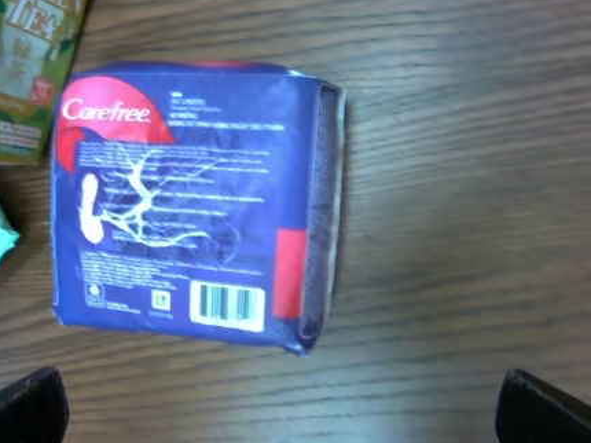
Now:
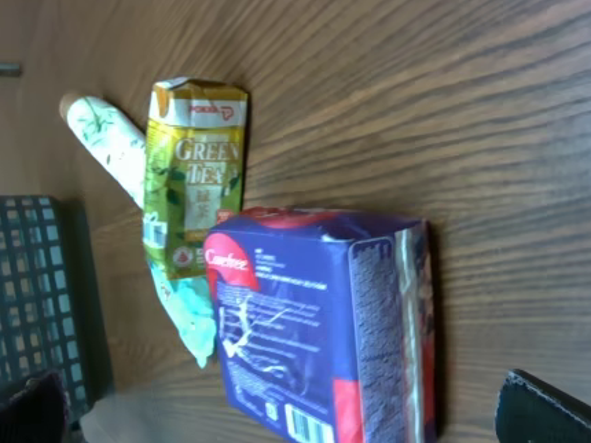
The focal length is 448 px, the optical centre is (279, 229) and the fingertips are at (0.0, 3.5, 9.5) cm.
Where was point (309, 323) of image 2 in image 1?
[254, 171]
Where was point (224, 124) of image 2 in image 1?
out of view
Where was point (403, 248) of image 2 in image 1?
[340, 107]
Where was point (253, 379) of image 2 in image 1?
[137, 263]
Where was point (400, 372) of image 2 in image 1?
[330, 227]
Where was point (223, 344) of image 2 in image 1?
[86, 226]
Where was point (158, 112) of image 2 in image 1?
out of view
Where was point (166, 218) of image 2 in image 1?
out of view
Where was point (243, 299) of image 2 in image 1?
[139, 158]
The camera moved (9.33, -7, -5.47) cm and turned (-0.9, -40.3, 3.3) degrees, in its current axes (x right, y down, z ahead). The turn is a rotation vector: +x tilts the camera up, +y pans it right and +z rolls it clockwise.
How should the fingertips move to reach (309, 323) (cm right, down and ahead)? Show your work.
In image 1: (254, 171)
Lens distortion: small
With the camera's turn undone = (254, 171) rotated by (0.9, 40.3, -3.3) degrees = (613, 139)
Disparity in x = 613 - 309 = 304 px
Pixels from centre = 613 - 279 = 334 px
Depth = (focal length * move right - pixels from centre * move ahead) / disparity = (448 * 9.33 - 334 * (-5.47)) / 304 = (4179.84 - (-1826.98)) / 304 = 6006.82 / 304 = 19.8 cm
Right of the camera = (x - centre x) * depth / focal length = (309 - 279) * 19.8 / 448 = 1.3 cm
Down from the camera = (y - centre y) * depth / focal length = (323 - 229) * 19.8 / 448 = 4.2 cm
From the fingertips = (right, down, depth) - fingertips = (1.3, 4.2, 19.8) - (0.0, 3.5, 9.5) = (1.3, 0.7, 10.3) cm
Between the fingers? no
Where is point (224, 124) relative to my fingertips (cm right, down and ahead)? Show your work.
In image 1: out of view, so can't triangulate
Estimated depth ~ 29.0 cm
Right of the camera = (x - centre x) * depth / focal length = (224 - 279) * 29.0 / 448 = -3.6 cm
Down from the camera = (y - centre y) * depth / focal length = (124 - 229) * 29.0 / 448 = -6.8 cm
From the fingertips = (right, down, depth) - fingertips = (-3.6, -6.8, 29.0) - (0.0, 3.5, 9.5) = (-3.6, -10.3, 19.5) cm
Between the fingers? no
